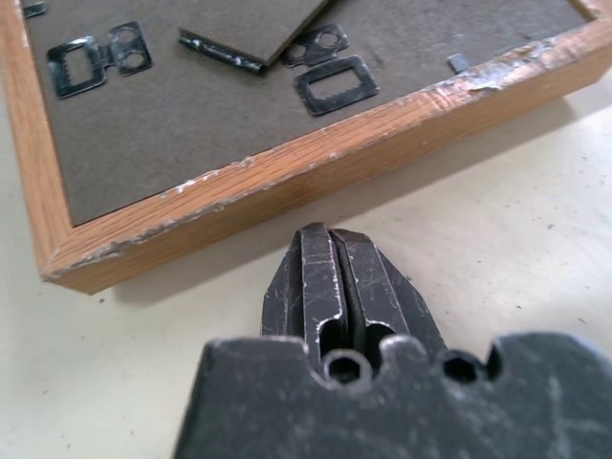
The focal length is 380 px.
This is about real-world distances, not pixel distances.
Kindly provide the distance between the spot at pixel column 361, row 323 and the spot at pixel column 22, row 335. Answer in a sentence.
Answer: A string stretched from the spot at pixel column 361, row 323 to the spot at pixel column 22, row 335 would measure 10.6 cm.
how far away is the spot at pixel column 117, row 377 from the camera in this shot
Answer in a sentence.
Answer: The picture puts the spot at pixel column 117, row 377 at a depth of 10.6 cm.
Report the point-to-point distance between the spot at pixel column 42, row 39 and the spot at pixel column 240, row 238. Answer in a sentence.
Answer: From the spot at pixel column 42, row 39 to the spot at pixel column 240, row 238 it is 9.4 cm.
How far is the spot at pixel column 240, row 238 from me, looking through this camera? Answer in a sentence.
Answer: From the viewpoint of this photo, the spot at pixel column 240, row 238 is 11.8 cm away.
